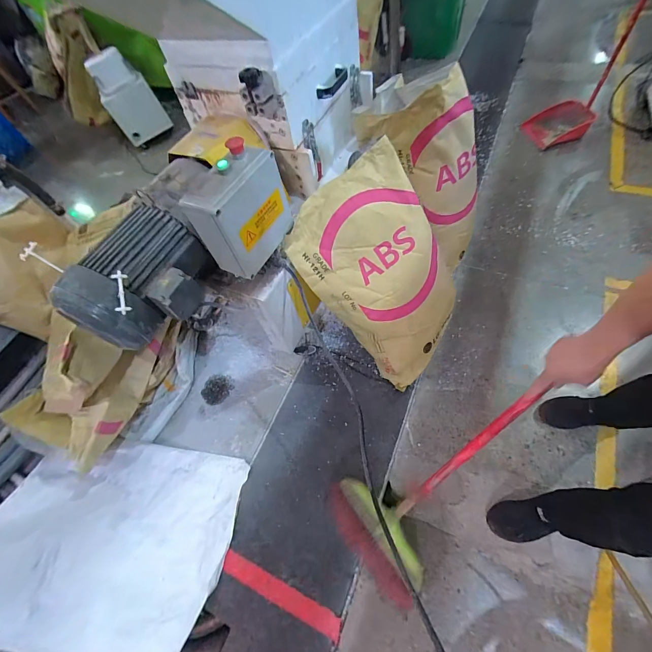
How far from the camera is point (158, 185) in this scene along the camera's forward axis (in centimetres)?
72.0

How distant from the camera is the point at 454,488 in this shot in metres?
0.963

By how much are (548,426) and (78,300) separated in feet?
4.159

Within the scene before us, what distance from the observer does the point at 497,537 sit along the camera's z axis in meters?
0.886

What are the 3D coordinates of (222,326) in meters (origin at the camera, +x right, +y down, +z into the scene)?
(-0.430, 0.003, 1.341)

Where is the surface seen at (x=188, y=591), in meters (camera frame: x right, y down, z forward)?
(-0.370, 0.712, 0.865)

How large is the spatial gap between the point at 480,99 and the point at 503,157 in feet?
1.681

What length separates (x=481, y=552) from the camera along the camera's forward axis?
87.9cm

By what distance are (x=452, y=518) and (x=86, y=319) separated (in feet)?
3.444

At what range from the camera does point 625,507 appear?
1.838 feet

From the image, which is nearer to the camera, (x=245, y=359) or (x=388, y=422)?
(x=388, y=422)

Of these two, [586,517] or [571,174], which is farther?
[571,174]

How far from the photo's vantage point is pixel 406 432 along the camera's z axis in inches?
41.72

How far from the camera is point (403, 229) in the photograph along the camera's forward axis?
912 mm

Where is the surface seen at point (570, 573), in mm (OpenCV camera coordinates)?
(622, 630, 820)

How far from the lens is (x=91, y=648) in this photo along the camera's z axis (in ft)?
2.556

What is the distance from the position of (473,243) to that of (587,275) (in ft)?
1.411

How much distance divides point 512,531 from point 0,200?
1.875 m

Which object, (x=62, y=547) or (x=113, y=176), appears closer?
(x=62, y=547)

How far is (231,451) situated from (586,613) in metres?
1.032

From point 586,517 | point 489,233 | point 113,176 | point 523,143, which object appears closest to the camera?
point 586,517

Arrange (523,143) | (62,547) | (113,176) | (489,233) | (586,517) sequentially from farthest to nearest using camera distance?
(113,176), (523,143), (489,233), (62,547), (586,517)

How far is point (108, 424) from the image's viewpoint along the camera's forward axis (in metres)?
0.954
